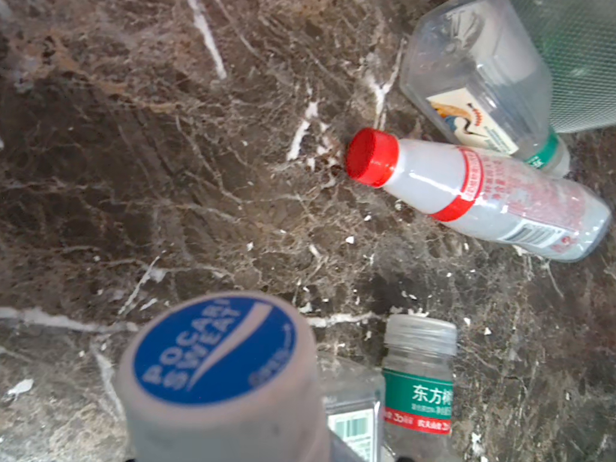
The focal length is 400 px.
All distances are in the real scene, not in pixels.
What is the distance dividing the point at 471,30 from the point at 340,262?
5.82 inches

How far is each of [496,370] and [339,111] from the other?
24.1cm

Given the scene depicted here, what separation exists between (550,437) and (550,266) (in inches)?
5.91

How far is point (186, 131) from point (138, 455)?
0.165 meters

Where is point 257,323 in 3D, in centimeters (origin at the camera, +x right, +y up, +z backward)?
(-0.9, -1.4, -6.5)

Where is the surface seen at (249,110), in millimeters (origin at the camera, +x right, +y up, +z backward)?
(-33, 61, -221)

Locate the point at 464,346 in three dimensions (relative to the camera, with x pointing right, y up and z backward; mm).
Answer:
(119, -85, -326)

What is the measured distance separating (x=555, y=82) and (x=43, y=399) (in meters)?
0.367

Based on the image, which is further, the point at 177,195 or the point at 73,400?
the point at 177,195

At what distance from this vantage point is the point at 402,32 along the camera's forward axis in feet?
0.964

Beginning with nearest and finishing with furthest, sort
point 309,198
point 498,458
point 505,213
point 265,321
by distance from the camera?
1. point 265,321
2. point 309,198
3. point 505,213
4. point 498,458

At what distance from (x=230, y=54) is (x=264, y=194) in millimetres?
71

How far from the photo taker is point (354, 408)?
17.9cm

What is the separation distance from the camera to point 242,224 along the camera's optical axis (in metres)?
0.216

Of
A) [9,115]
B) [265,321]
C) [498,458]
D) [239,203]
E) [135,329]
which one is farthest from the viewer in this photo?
[498,458]

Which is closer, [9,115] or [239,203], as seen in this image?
[9,115]

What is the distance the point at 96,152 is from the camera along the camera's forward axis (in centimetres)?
17.4

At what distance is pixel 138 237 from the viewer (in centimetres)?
18.3

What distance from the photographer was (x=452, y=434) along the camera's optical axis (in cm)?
31.4

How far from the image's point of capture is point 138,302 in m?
0.182

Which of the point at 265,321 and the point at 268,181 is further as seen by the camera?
the point at 268,181

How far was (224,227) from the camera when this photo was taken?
0.687ft

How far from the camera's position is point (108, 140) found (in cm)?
17.7
